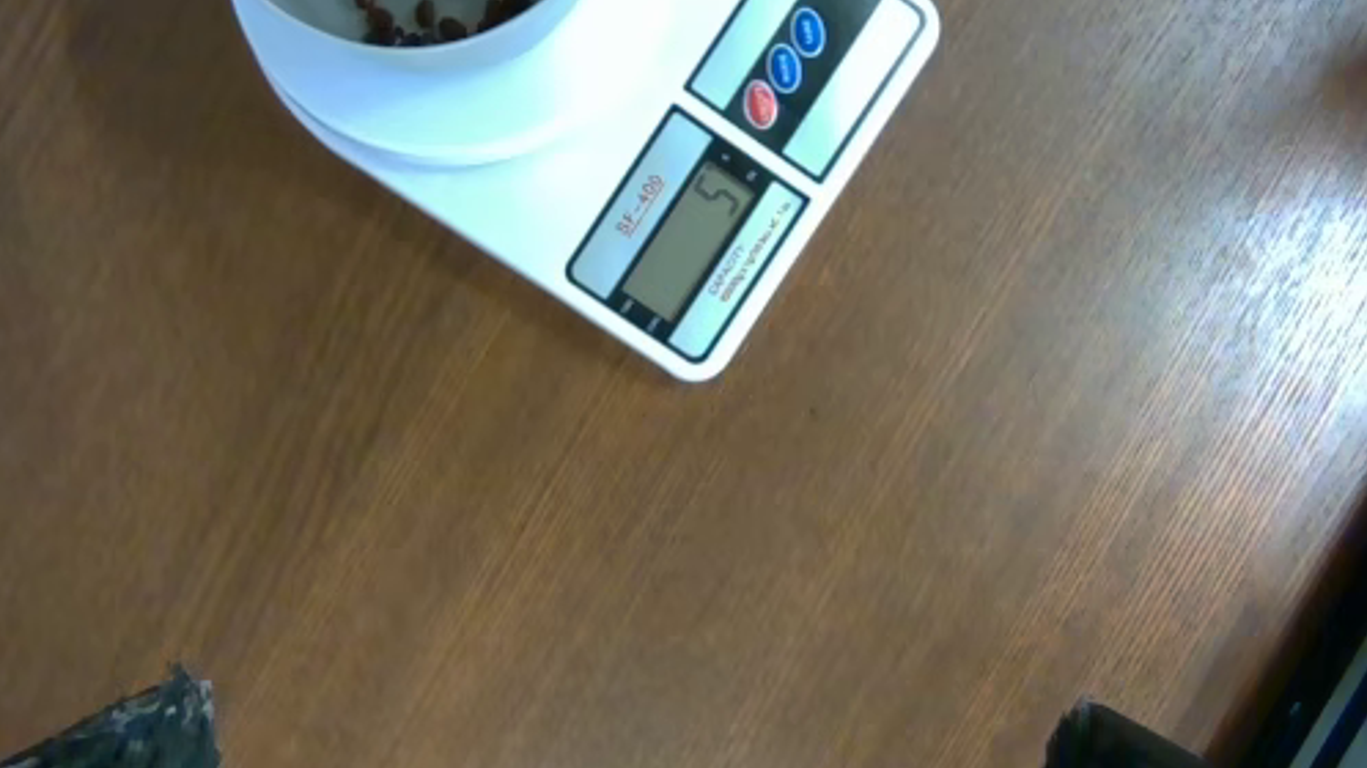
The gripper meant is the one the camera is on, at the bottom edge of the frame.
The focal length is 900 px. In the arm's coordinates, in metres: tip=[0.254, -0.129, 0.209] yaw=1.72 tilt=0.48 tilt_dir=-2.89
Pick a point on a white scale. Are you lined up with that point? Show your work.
White scale: pixel (632, 157)
Spot straight below the gripper: (675, 541)
Offset right in the image: about -0.015 m
Offset up in the image: about 0.128 m
Image right, in the arm's axes = (cos(yaw), sin(yaw)) = (cos(1.72), sin(1.72)) = (-0.149, 0.989)
Image up, in the arm's axes = (-sin(yaw), cos(yaw)) = (-0.989, -0.149)
Move = offset right * image right + offset up * image up = -0.015 * (-0.149, 0.989) + 0.128 * (-0.989, -0.149) = (-0.124, -0.034) m
Target = tip + move = (0.254, -0.129) + (-0.124, -0.034) = (0.130, -0.163) m
Distance to move = sqrt((-0.124)^2 + (-0.034)^2) = 0.129 m
Lined up (within 0.02 m)? 0.129 >= 0.02, so no
